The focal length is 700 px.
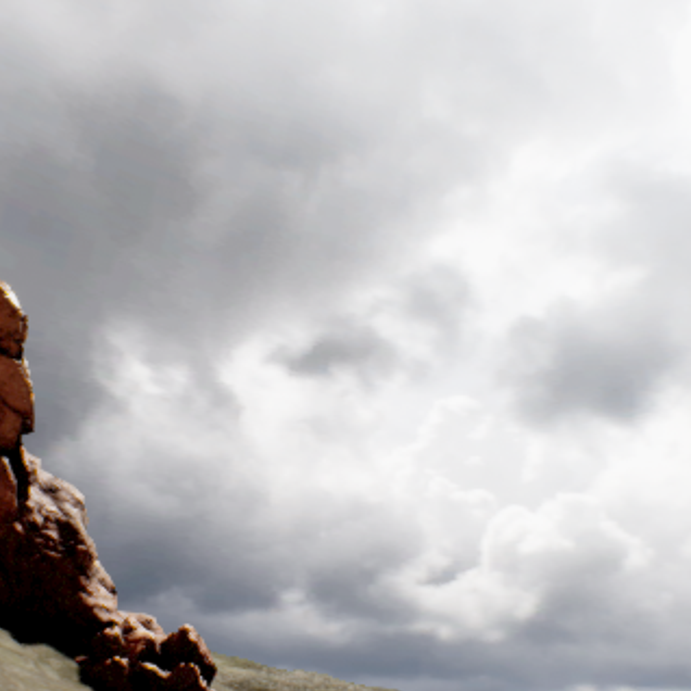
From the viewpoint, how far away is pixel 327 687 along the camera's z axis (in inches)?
1549

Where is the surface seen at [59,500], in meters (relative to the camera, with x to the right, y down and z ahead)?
(-8.23, 4.57, 19.23)

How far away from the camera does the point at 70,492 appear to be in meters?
19.8

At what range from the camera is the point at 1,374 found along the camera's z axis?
16336 mm

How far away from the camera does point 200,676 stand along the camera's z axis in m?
14.9

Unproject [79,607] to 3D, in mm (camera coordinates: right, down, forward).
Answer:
(-6579, 6532, 16367)

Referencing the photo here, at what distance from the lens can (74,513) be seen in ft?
62.5

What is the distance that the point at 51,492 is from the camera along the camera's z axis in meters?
19.3

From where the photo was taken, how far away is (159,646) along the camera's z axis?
1633cm

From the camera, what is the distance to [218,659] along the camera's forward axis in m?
59.5

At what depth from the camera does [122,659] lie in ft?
47.2
